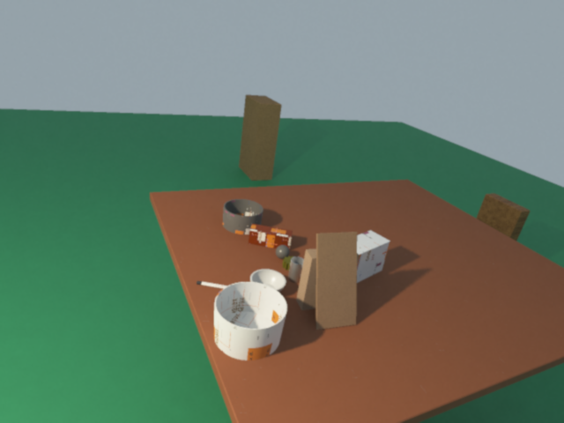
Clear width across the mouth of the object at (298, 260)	4 centimeters
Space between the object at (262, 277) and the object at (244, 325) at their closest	5 centimeters
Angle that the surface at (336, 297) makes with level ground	66°
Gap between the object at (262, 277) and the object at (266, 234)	17 centimeters
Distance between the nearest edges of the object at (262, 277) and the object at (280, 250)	10 centimeters
